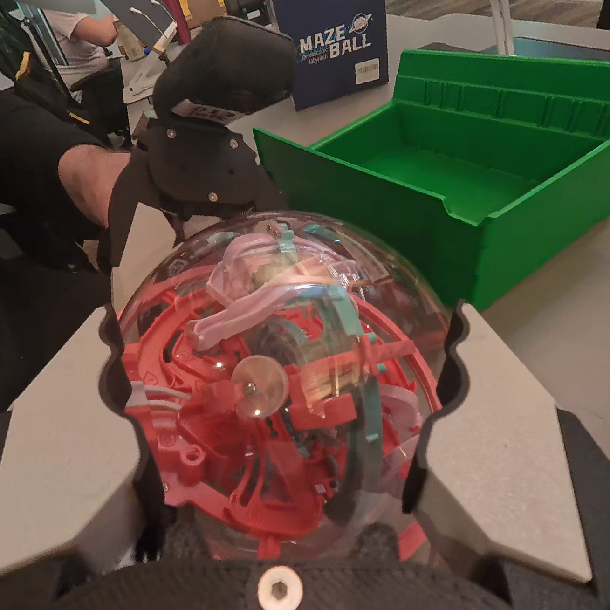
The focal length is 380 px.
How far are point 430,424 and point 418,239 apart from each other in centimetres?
22.6

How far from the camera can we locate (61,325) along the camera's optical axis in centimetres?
39.9

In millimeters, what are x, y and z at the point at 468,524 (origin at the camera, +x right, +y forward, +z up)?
(27, 61, -36)

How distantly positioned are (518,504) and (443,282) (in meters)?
0.245

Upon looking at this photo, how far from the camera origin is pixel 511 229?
0.239 metres

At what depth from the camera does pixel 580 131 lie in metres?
0.353

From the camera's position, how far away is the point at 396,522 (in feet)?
0.440

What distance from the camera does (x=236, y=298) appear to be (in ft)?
0.468

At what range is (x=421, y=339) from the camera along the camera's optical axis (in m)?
0.149

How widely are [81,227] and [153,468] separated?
1.131 ft

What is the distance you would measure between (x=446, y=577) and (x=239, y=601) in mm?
28

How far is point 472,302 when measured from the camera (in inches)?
11.11

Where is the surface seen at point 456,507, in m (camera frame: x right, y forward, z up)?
(0.026, 0.063, -0.035)

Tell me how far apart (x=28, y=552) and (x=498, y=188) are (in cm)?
45.6

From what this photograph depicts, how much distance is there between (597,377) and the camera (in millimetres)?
247

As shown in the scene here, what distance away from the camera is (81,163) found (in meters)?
0.311

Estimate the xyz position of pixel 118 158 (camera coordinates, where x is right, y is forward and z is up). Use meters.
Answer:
(-0.147, 0.296, 0.113)
